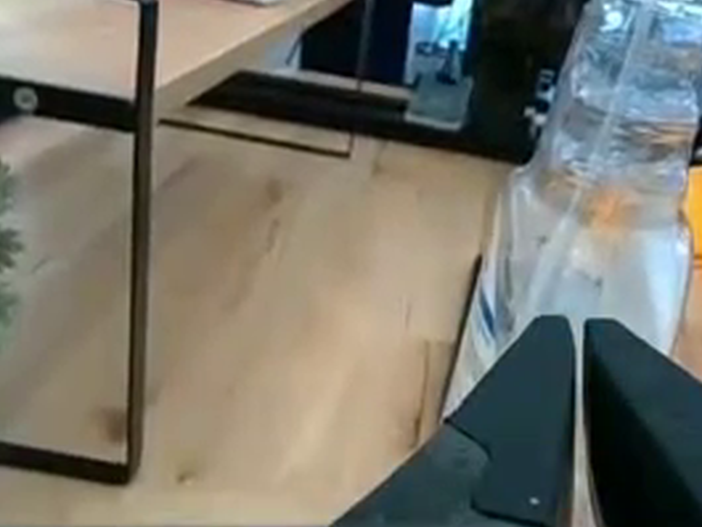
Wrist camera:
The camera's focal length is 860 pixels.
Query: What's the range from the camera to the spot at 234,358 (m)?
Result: 0.438 m
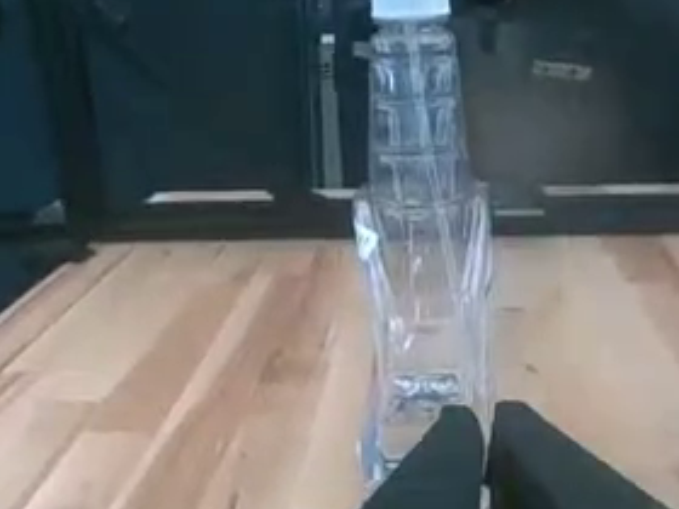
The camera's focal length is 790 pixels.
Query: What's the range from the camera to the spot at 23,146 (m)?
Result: 0.796 m
